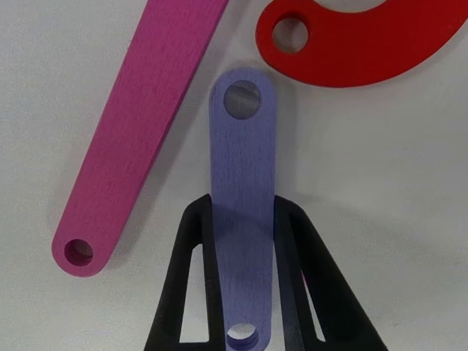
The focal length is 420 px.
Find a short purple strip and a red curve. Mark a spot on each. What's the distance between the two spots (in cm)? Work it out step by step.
Short purple strip: pixel (242, 146), depth: about 11.0 cm
Red curve: pixel (364, 47), depth: about 10.7 cm
Gap across the image: about 4.0 cm
Depth gap = 11.0 - 10.7 = 0.3 cm
Total distance = sqrt(gap across the image^2 + depth gap^2) = sqrt(4.0^2 + 0.3^2) = 4.0 cm
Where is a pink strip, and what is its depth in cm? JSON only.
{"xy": [140, 131], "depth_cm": 11.9}
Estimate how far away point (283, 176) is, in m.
0.126
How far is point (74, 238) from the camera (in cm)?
13.2
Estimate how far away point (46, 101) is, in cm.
12.2
